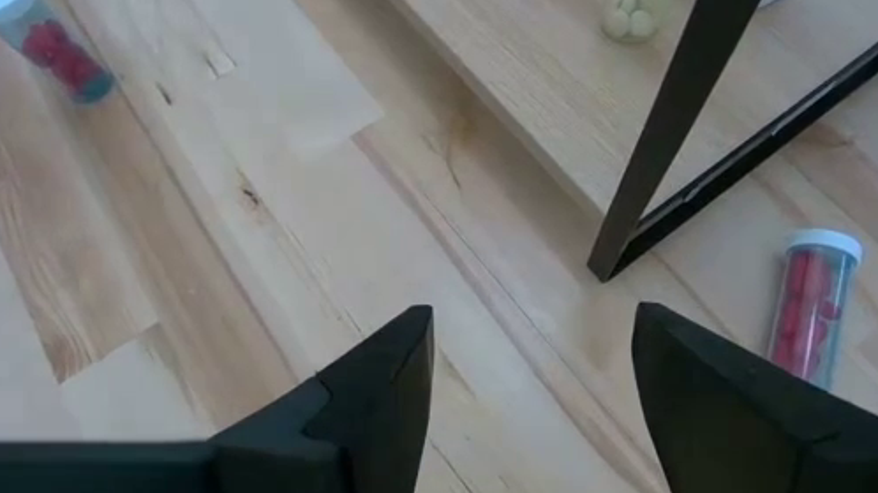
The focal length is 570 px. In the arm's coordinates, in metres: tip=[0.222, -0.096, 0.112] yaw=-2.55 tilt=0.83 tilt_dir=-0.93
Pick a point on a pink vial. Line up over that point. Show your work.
Pink vial: pixel (824, 252)
Spot straight below the gripper: (528, 424)
Error right in the picture: about 0.117 m
Error up in the picture: about 0.060 m
Picture right, in the arm's axes = (cos(yaw), sin(yaw)) = (cos(-2.55), sin(-2.55)) = (-0.830, -0.558)
Picture up, in the arm's axes = (-sin(yaw), cos(yaw)) = (0.558, -0.830)
Move = error right * picture right + error up * picture up = 0.117 * (-0.830, -0.558) + 0.060 * (0.558, -0.830) = (-0.064, -0.115) m
Goal = tip + move = (0.222, -0.096) + (-0.064, -0.115) = (0.158, -0.211) m
Distance to move = sqrt((-0.064)^2 + (-0.115)^2) = 0.132 m
Lined up before moving (within 0.02 m)? 0.132 >= 0.02, so no
